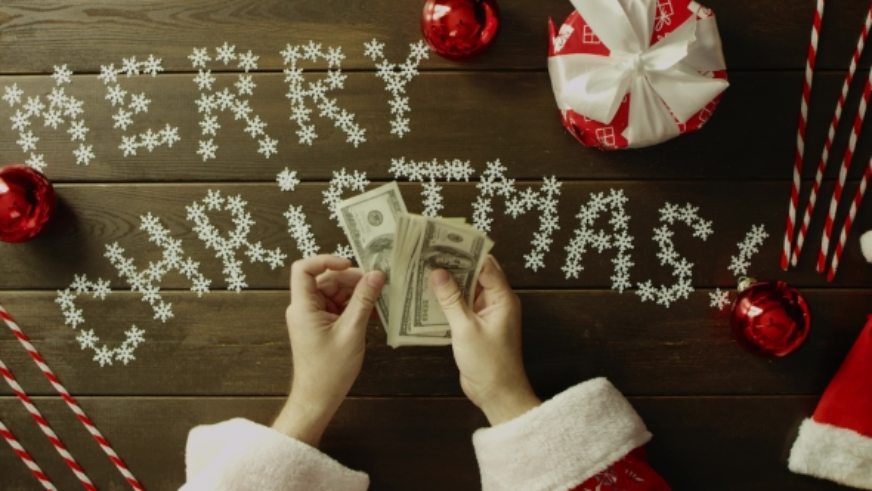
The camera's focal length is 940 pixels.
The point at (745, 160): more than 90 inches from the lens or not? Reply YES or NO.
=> NO
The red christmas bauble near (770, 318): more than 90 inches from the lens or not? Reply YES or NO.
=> NO
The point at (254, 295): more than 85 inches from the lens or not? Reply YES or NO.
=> NO
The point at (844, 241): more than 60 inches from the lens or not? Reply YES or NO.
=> NO
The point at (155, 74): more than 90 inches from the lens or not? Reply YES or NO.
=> NO
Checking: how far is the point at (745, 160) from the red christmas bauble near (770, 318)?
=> That's roughly 0.176 meters.
